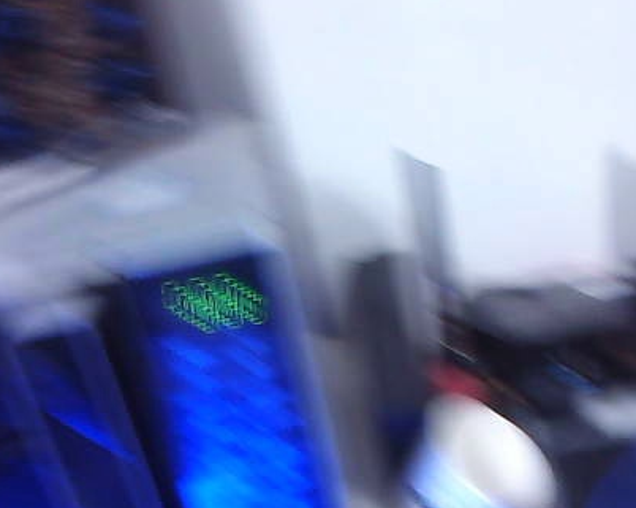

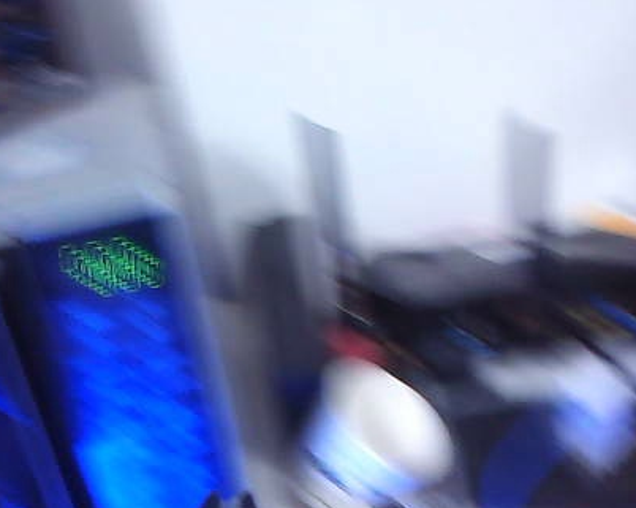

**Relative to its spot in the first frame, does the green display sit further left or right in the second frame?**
Left.

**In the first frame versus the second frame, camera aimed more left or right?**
Left.

